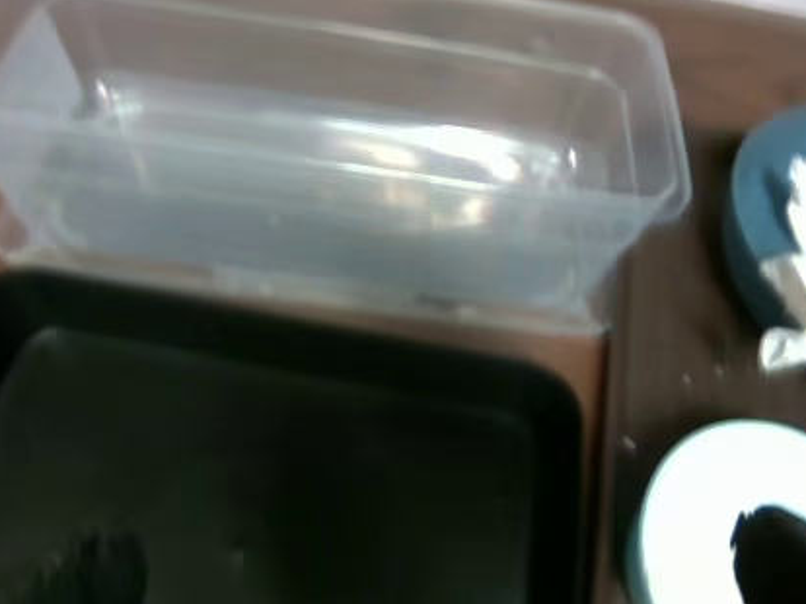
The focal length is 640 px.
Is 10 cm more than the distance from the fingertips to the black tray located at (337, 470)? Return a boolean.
False
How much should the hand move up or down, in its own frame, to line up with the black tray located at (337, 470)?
Down by 11.9 cm
